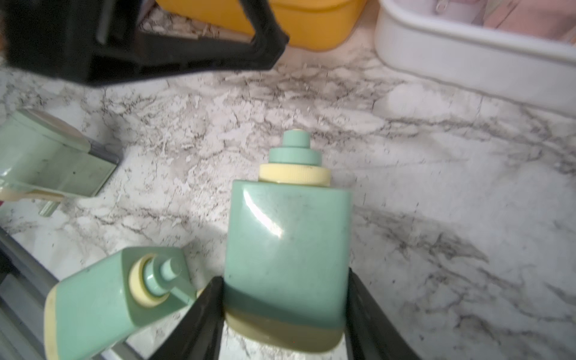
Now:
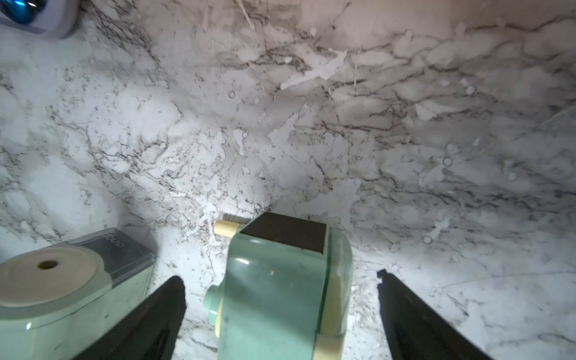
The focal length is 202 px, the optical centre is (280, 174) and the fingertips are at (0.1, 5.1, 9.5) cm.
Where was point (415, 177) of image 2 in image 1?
[280, 122]
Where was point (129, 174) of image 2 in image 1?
[123, 114]
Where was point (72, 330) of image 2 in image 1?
[56, 158]
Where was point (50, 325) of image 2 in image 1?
[49, 140]
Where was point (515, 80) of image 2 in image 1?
[324, 86]
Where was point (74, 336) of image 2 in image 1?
[55, 164]
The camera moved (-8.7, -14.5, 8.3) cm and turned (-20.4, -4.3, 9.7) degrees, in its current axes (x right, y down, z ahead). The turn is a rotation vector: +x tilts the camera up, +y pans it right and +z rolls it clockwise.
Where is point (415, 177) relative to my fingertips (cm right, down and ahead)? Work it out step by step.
Same point in image 1: (280, 122)
Lens distortion: small
Without the rotation = (280, 122) rotated by (20.4, 4.3, -9.7) degrees = (279, 33)
Parallax in y = 33 - 177 = -144 px
Pixels from centre = 33 - 174 = -141 px
Depth = (focal length × move down - pixels from centre × move ahead) / parallax = (202 × (-14.5) - (-141) × 8.3) / (-144) = (-2929 - (-1170.3)) / (-144) = -1758.7 / (-144) = 12.2 cm
Right of the camera = (x - centre x) × depth / focal length = (415 - 280) × 12.2 / 202 = 8.2 cm
Down from the camera = (y - centre y) × depth / focal length = (177 - 174) × 12.2 / 202 = 0.2 cm
From the fingertips = (right, down, depth) - fingertips = (8.2, 0.2, 12.2) - (0.1, 5.1, 9.5) = (8.1, -4.9, 2.7) cm
Is that point where the fingertips would close? no
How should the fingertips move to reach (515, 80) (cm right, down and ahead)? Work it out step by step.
Same point in image 1: (324, 86)
Lens distortion: small
Without the rotation = (324, 86) rotated by (20.4, 4.3, -9.7) degrees = (328, -34)
Parallax in x = 328 - 515 = -187 px
Pixels from centre = 328 - 280 = 48 px
Depth = (focal length × move right - pixels from centre × move ahead) / parallax = (202 × (-8.7) - 48 × 8.3) / (-187) = (-1757.4 - 398.4) / (-187) = -2155.8 / (-187) = 11.5 cm
Right of the camera ≈ 13.5 cm
Down from the camera ≈ -5.0 cm
From the fingertips = (right, down, depth) - fingertips = (13.5, -5.0, 11.5) - (0.1, 5.1, 9.5) = (13.4, -10.1, 2.0) cm
Is that point where the fingertips would close? no
